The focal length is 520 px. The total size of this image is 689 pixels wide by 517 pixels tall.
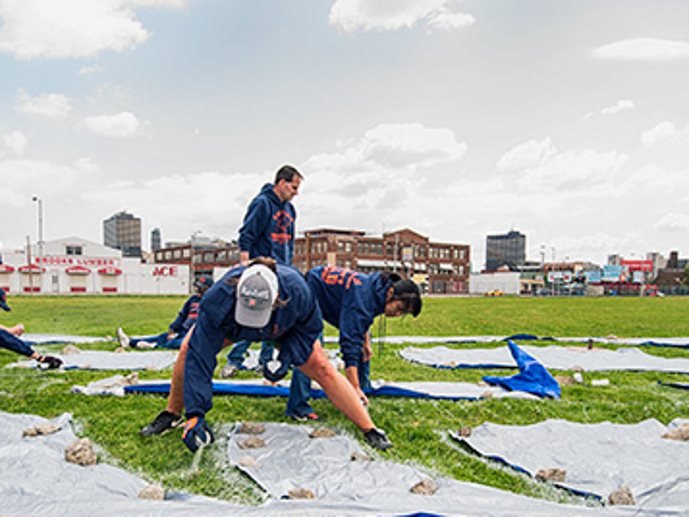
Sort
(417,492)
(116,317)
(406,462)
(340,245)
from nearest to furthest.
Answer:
(417,492) → (406,462) → (116,317) → (340,245)

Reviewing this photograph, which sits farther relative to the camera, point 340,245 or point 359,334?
point 340,245

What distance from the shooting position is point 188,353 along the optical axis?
9.87 ft

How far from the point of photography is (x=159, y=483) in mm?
2470

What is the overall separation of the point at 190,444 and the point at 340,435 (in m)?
1.04

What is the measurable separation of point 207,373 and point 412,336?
683 cm

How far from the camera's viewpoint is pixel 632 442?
348cm

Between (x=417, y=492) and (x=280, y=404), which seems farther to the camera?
(x=280, y=404)

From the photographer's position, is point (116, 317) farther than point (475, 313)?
No

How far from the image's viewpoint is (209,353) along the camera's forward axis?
9.85 ft

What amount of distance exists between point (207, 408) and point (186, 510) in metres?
0.97

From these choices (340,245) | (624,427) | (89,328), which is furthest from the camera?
(340,245)

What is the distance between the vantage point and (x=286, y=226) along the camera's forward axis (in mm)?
5518

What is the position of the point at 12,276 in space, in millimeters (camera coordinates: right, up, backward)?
(-30387, -1689, -43483)

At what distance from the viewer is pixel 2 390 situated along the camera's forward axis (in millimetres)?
4334

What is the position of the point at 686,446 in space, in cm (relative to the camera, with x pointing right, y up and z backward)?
(207, -118, -344)

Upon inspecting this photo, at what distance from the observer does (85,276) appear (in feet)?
158

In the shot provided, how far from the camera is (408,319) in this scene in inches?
516

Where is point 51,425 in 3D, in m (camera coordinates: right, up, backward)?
(-1.91, -1.09, -3.05)

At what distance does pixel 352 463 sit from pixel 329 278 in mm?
1560

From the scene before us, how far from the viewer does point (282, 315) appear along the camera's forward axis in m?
3.04

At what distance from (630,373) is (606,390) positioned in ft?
4.48

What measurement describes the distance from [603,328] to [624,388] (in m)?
7.91
